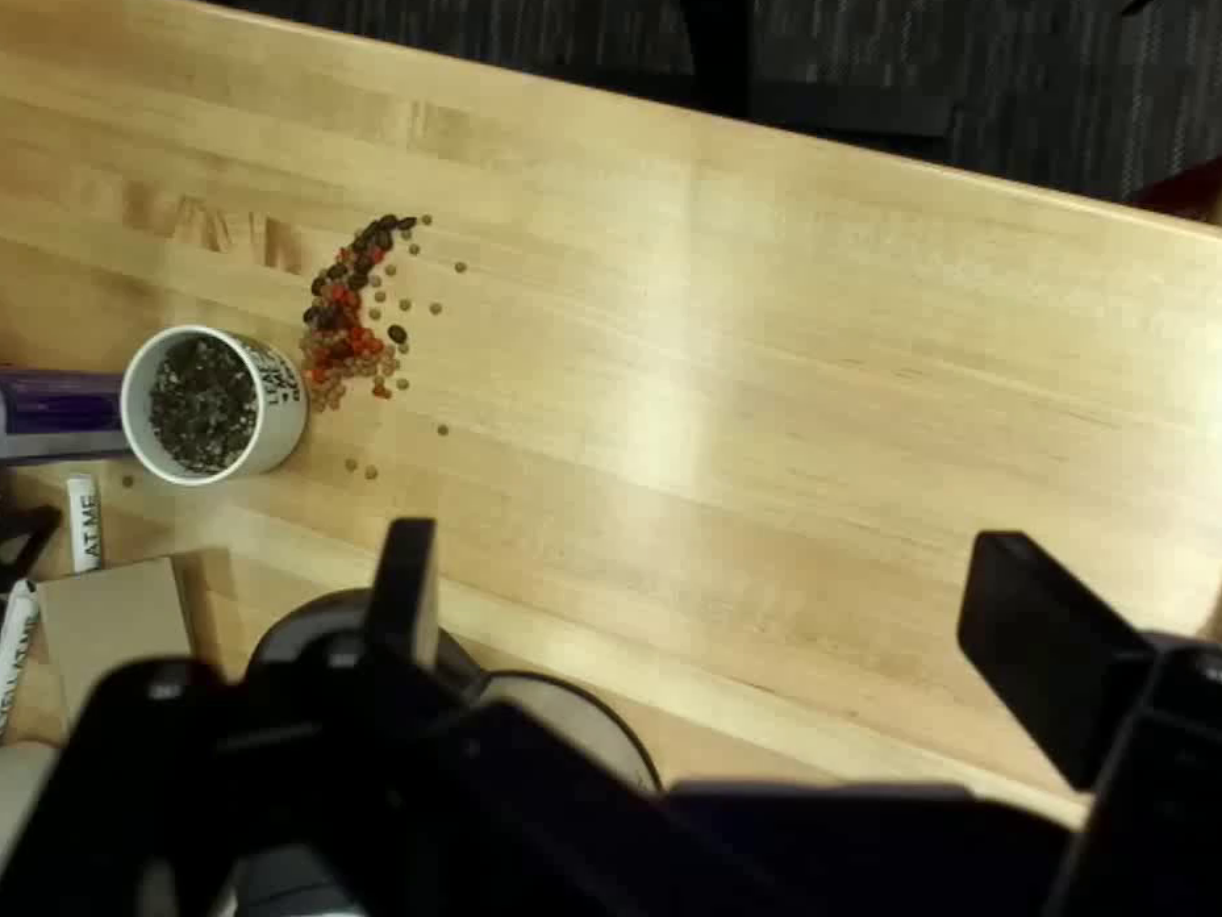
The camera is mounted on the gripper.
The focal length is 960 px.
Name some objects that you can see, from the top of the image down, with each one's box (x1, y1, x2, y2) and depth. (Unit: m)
1. white paper cup: [121, 325, 308, 485], 0.495 m
2. white marker: [67, 474, 103, 574], 0.554 m
3. brown cardboard box: [37, 558, 191, 730], 0.532 m

